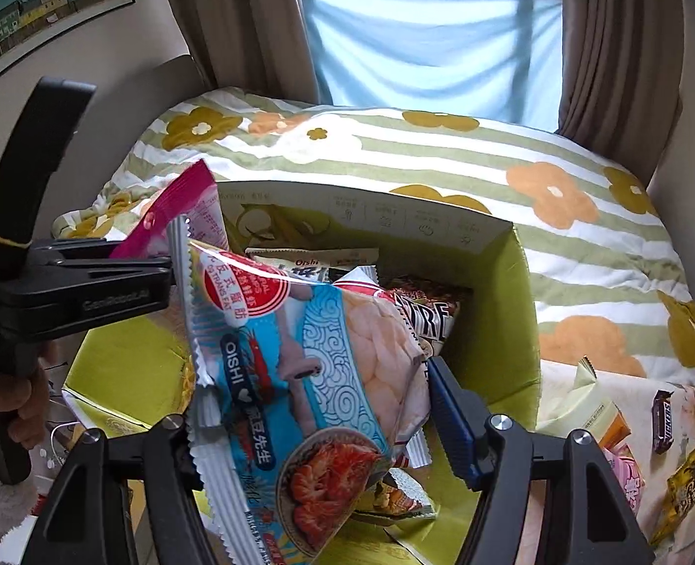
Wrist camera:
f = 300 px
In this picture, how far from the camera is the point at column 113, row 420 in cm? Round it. 17
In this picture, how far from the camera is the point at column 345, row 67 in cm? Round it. 106
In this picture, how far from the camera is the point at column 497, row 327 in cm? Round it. 19
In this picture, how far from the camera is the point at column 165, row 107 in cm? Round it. 92
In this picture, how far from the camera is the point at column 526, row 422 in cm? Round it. 13
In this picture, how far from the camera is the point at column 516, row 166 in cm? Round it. 70
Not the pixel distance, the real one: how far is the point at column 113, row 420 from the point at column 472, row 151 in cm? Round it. 93
